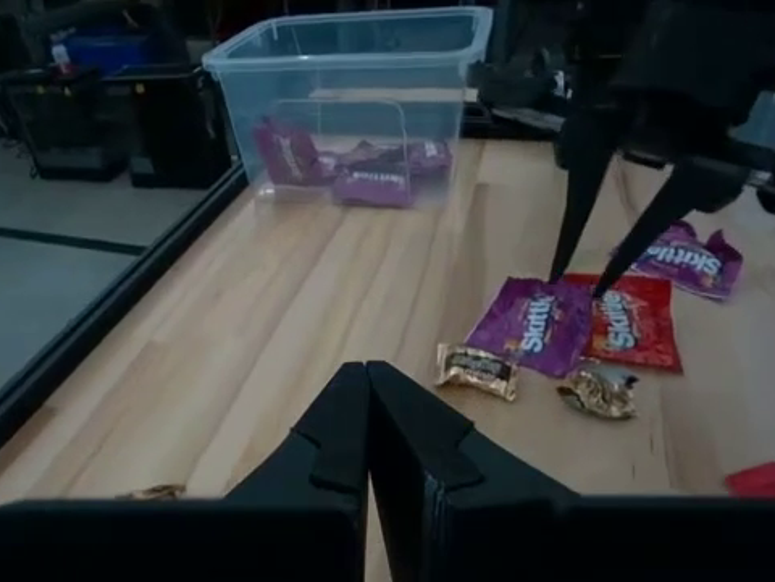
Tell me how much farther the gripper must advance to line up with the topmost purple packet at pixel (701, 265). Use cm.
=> Estimated 28.4 centimetres.
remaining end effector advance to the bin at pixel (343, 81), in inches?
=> It's 15.2 inches.
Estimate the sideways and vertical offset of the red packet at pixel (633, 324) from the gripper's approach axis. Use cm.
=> Move the gripper 20.9 centimetres right and 8.4 centimetres down.
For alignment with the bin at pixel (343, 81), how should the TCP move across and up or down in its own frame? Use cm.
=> To center the bin at pixel (343, 81) on the tool axis, the gripper moves 1.5 centimetres right and 7.5 centimetres up.
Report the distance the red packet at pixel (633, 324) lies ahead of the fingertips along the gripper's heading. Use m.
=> Looks like 0.231 metres.
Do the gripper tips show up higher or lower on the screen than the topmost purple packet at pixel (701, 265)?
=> The gripper tips are lower in the frame.
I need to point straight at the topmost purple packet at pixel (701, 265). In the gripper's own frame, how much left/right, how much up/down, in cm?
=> It's 28.7 centimetres right and 5.8 centimetres down.
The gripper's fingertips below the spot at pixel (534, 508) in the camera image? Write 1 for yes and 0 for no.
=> 0.
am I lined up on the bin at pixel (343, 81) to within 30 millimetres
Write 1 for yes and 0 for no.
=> 0
